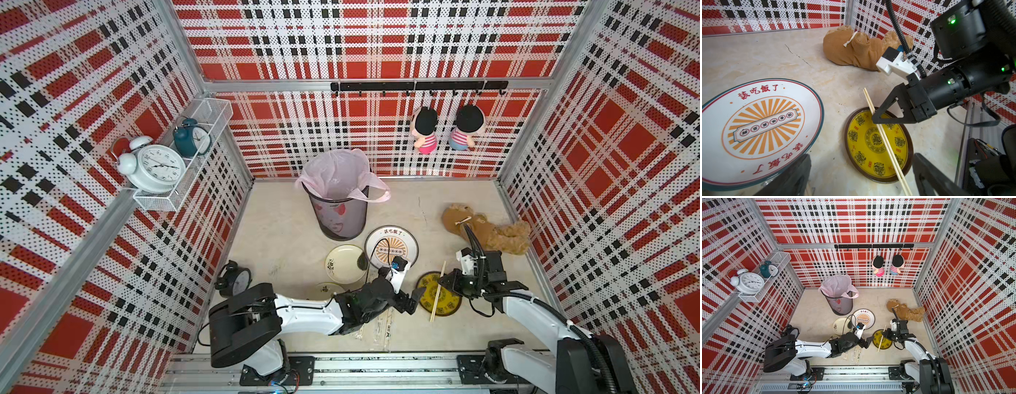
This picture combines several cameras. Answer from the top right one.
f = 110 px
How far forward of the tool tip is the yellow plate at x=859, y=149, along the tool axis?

about 3.6 in

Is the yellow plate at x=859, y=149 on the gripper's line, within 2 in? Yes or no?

no

